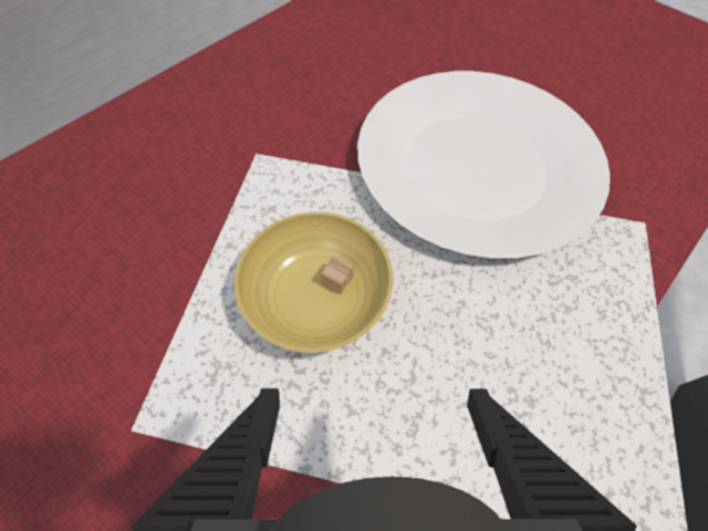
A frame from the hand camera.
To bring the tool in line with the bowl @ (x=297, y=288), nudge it left.
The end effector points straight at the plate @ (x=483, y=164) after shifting 0.12 meters right and 0.04 meters up.
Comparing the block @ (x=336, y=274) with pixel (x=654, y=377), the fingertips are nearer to the block @ (x=336, y=274).
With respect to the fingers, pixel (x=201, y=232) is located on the left.
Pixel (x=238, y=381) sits 0.17 meters from the gripper's fingertips.
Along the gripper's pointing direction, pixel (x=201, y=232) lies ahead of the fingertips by 0.22 meters.
